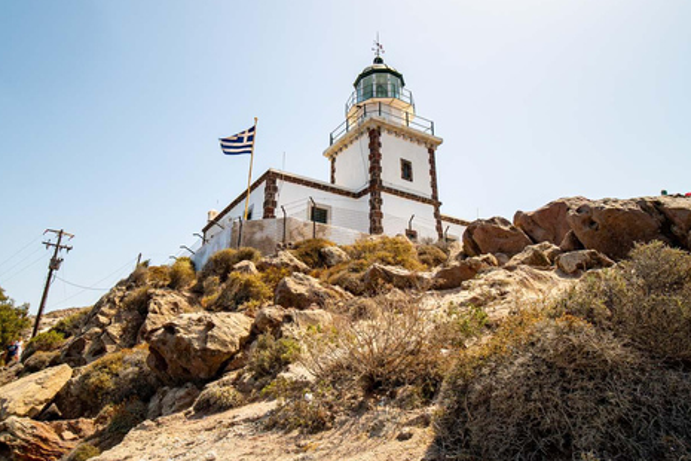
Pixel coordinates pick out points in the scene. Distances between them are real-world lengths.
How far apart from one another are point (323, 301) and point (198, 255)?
50.3 ft

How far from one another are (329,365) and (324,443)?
1380 mm

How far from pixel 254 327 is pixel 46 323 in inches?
1183

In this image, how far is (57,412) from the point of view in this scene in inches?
402

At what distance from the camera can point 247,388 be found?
24.1 feet

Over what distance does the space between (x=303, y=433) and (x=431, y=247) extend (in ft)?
45.9

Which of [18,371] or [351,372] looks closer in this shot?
[351,372]

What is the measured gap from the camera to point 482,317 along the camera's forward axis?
580cm

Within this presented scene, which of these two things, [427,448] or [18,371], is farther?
[18,371]

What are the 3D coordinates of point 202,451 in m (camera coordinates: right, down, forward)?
(-1.65, 2.53, 5.46)

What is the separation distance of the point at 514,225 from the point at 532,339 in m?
9.16

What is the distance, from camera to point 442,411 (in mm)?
4165

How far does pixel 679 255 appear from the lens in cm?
504

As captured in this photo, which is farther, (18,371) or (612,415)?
(18,371)

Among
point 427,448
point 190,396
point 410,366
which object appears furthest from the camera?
point 190,396

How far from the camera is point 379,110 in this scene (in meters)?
27.8

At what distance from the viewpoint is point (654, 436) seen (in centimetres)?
305

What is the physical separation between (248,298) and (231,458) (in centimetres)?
815

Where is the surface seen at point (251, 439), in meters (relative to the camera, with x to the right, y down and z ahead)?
(-1.07, 2.36, 5.40)

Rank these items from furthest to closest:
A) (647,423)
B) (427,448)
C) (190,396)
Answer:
1. (190,396)
2. (427,448)
3. (647,423)

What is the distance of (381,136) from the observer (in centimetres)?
2641

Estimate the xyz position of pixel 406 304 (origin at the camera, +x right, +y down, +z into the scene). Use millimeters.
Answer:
(788, 955, 6163)

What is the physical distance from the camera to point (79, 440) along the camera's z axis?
8823 mm
